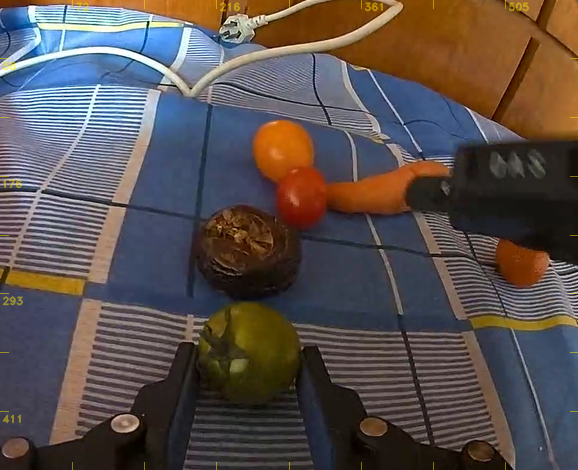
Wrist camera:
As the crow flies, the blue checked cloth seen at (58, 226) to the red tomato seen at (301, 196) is 11.1 cm.
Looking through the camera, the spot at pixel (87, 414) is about 9.1 cm away.
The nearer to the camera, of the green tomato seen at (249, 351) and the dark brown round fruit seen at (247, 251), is the green tomato.
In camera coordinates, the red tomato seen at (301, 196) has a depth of 17.2 cm.
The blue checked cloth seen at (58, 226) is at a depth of 13.6 cm.
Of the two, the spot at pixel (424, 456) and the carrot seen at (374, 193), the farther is the carrot seen at (374, 193).
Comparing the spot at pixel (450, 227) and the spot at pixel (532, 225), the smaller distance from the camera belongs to the spot at pixel (532, 225).
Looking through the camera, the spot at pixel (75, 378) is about 9.7 cm away.
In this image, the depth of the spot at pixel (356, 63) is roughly 38.5 cm.
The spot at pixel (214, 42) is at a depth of 31.6 cm.
